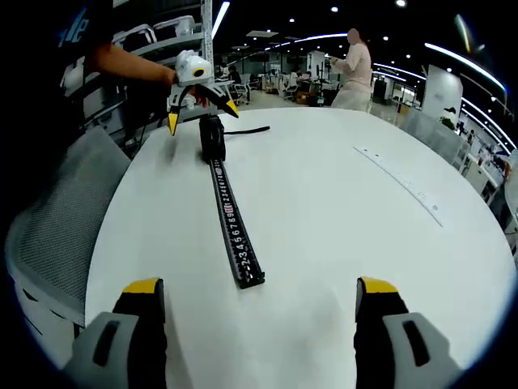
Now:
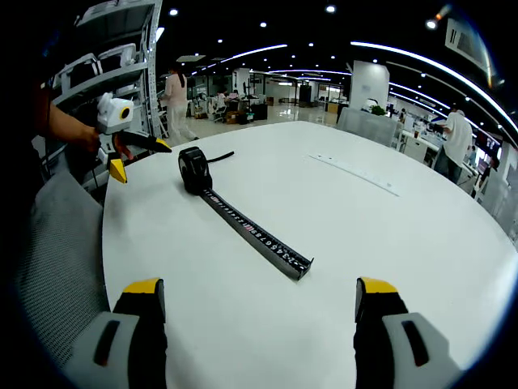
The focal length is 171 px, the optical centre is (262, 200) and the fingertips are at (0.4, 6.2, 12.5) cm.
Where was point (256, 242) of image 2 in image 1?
[224, 228]
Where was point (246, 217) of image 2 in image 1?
[234, 197]
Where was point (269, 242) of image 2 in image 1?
[237, 232]
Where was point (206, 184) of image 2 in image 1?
[220, 154]
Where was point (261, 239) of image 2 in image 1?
[230, 226]
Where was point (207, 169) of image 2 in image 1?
[221, 139]
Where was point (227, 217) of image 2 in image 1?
[217, 192]
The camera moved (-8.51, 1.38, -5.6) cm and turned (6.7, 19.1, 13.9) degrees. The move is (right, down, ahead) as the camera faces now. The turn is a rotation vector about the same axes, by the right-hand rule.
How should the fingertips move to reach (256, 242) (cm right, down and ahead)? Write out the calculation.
Match in image 1: (224, 228)
Lens distortion: small
With the camera's turn undone = (224, 228) rotated by (-6.7, -19.1, -13.9) degrees = (167, 272)
Disparity in x = 167 − 256 = -89 px
Pixels from centre = 167 − 262 = -95 px
Depth = (focal length × move right − pixels from centre × move ahead) ÷ disparity = (171 × (-8.51) − (-95) × (-5.6)) ÷ (-89) = (-1455.21 − 532) ÷ (-89) = -1987.21 ÷ (-89) = 22.3 cm
Right of the camera ≈ -0.7 cm
Down from the camera ≈ 5.7 cm
From the fingertips = (right, down, depth) − fingertips = (-0.7, 5.7, 22.3) − (0.4, 6.2, 12.5) = (-1.1, -0.5, 9.8) cm
Between the fingers? no
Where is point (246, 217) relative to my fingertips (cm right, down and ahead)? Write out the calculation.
Match in image 1: (234, 197)
Lens distortion: small
With the camera's turn undone = (234, 197) rotated by (-6.7, -19.1, -13.9) degrees = (172, 233)
Disparity in x = 172 − 246 = -74 px
Pixels from centre = 172 − 262 = -90 px
Depth = (focal length × move right − pixels from centre × move ahead) ÷ disparity = (171 × (-8.51) − (-90) × (-5.6)) ÷ (-74) = (-1455.21 − 504) ÷ (-74) = -1959.21 ÷ (-74) = 26.5 cm
Right of the camera = (x − centre x) × depth ÷ focal length = (246 − 262) × 26.5 ÷ 171 = -2.5 cm
Down from the camera = (y − centre y) × depth ÷ focal length = (217 − 200) × 26.5 ÷ 171 = 2.6 cm
From the fingertips = (right, down, depth) − fingertips = (-2.5, 2.6, 26.5) − (0.4, 6.2, 12.5) = (-2.9, -3.6, 14.0) cm
Between the fingers? no
